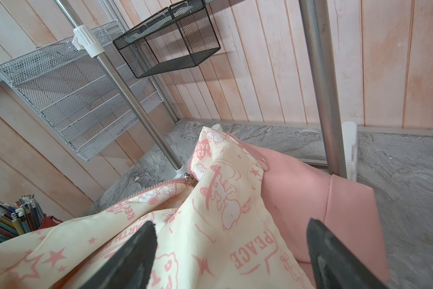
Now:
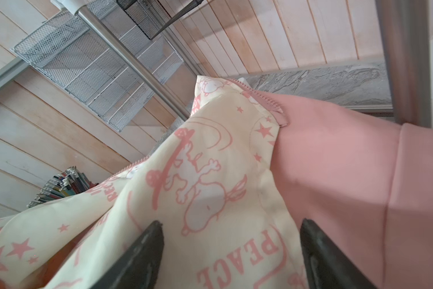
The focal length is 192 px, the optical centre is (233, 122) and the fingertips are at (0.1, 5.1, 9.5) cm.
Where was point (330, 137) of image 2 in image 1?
[295, 180]
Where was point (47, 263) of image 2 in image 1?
[68, 274]
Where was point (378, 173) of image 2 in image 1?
[320, 203]
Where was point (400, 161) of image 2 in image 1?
[331, 195]
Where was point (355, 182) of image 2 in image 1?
[310, 207]
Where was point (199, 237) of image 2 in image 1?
[229, 233]
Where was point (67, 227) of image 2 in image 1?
[95, 240]
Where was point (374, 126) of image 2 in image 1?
[318, 174]
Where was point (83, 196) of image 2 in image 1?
[107, 214]
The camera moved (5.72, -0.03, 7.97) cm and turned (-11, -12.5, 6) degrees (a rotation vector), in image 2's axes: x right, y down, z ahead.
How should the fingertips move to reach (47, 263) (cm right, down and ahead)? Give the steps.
In image 1: (68, 274)
Lens distortion: small
With the camera's turn undone = (68, 274) rotated by (11, 12.5, -6) degrees = (154, 218)
Disparity in x = 154 - 47 = 107 px
Pixels from centre = 154 - 233 = -79 px
Depth = (focal length * move right - pixels from centre * move ahead) / disparity = (192 * 5.72 - (-79) * 7.97) / 107 = (1098.24 - (-629.63)) / 107 = 1727.87 / 107 = 16.1 cm
Right of the camera ≈ -15.6 cm
Down from the camera ≈ 11.1 cm
From the fingertips = (right, down, depth) - fingertips = (-15.6, 11.1, 16.1) - (0.1, 5.1, 9.5) = (-15.7, 6.0, 6.6) cm
Between the fingers? no
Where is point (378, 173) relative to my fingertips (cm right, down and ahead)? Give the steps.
In image 1: (320, 203)
Lens distortion: small, but non-square pixels can throw off triangulation
Depth ≈ 11.6 cm
Right of the camera ≈ 8.8 cm
Down from the camera ≈ 2.9 cm
From the fingertips = (right, down, depth) - fingertips = (8.8, 2.9, 11.6) - (0.1, 5.1, 9.5) = (8.7, -2.2, 2.1) cm
Between the fingers? no
